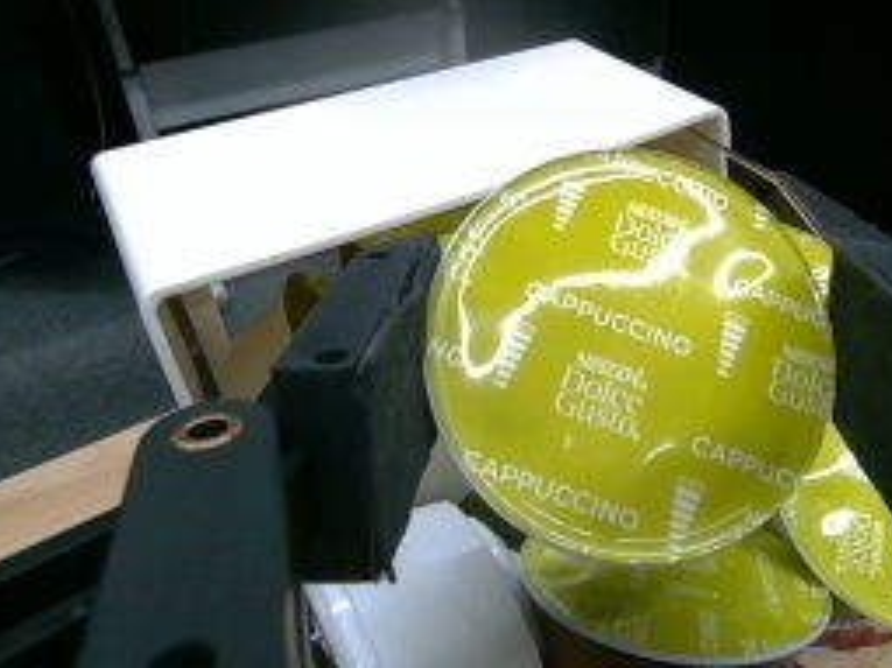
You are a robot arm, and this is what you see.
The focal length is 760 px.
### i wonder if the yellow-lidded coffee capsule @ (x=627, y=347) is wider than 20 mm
yes

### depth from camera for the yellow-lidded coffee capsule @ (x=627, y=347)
82 mm

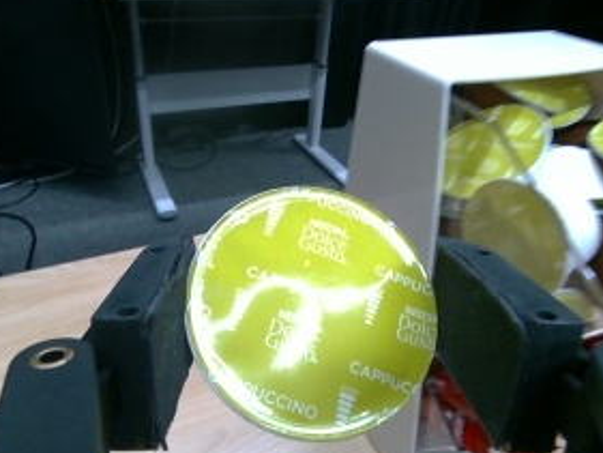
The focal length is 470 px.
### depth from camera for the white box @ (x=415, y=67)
214 mm

